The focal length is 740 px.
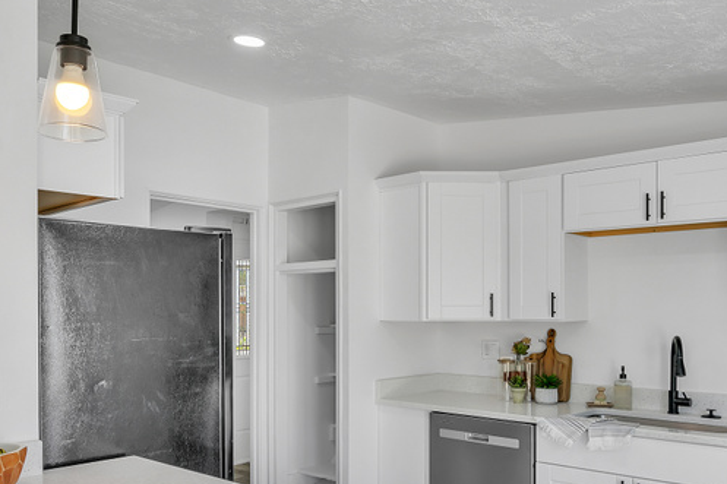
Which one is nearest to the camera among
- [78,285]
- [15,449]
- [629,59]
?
[15,449]

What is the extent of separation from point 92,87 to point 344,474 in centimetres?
263

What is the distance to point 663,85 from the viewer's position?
334 cm

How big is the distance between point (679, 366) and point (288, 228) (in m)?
2.05

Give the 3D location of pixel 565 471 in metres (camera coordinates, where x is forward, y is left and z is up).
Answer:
(3.15, -0.87, -1.00)

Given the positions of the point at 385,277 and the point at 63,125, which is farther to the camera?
the point at 385,277

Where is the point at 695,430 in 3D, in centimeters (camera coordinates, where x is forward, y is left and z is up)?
(303, -136, -78)

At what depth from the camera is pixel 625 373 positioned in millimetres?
3620

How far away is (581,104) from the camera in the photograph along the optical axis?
12.3ft

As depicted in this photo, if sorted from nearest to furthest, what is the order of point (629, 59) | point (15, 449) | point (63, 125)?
point (63, 125) < point (15, 449) < point (629, 59)

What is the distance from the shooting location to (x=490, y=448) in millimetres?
3357

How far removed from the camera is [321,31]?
9.49 ft

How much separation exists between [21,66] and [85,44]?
768 mm

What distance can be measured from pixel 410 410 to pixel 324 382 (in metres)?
0.65

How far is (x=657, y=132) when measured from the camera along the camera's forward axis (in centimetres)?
370

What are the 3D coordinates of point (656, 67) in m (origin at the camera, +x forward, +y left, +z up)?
(3.12, -1.17, 0.68)

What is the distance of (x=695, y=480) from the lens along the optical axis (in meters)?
2.82

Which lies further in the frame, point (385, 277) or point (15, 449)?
point (385, 277)

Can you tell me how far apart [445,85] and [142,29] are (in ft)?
4.56

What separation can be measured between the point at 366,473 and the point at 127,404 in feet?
4.89

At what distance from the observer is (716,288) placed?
3.42 m

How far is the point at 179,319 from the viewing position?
2808mm

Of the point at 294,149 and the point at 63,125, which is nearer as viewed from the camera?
the point at 63,125
